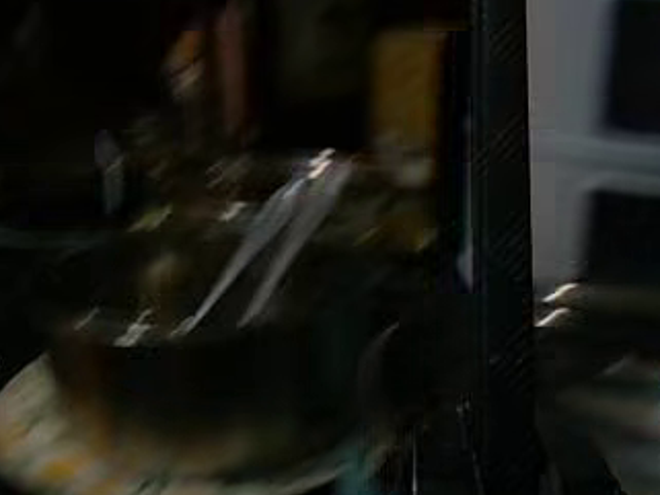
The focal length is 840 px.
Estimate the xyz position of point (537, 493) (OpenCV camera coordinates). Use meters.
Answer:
(0.021, 0.025, 0.081)

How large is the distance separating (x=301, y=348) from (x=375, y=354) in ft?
0.149

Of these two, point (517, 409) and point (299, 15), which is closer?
point (517, 409)

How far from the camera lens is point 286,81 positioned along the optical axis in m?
0.778

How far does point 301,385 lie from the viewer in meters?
0.339

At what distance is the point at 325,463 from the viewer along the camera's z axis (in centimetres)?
34.2

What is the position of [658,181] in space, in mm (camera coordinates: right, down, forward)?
(176, -36, 432)

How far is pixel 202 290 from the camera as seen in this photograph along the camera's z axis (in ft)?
1.404

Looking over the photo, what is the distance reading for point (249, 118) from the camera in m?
0.799

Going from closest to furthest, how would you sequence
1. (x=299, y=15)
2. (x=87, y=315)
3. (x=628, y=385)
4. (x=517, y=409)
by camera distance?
(x=517, y=409) → (x=628, y=385) → (x=87, y=315) → (x=299, y=15)

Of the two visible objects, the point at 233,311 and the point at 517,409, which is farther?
the point at 233,311

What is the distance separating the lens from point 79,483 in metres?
0.336

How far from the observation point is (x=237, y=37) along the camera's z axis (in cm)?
76.7

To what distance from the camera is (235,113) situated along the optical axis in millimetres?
802

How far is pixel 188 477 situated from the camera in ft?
1.096

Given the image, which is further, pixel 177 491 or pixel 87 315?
pixel 87 315

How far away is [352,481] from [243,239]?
0.542ft

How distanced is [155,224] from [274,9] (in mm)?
351

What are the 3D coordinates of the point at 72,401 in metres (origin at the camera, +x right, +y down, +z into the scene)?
(-0.104, 0.063, 0.347)

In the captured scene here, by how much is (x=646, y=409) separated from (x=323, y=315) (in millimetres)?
131

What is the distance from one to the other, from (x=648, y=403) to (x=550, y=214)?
19.5 centimetres

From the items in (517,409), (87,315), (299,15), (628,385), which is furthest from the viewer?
(299,15)

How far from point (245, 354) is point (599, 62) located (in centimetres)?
24.9
